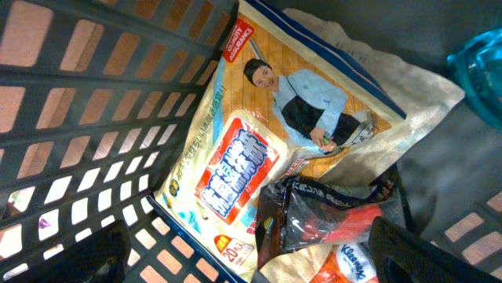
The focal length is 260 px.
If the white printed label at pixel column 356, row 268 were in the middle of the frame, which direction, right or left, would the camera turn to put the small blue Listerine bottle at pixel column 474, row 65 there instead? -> right
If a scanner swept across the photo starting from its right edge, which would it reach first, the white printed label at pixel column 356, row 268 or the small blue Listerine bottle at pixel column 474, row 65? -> the small blue Listerine bottle
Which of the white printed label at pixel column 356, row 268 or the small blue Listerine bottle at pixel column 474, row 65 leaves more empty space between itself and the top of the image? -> the white printed label
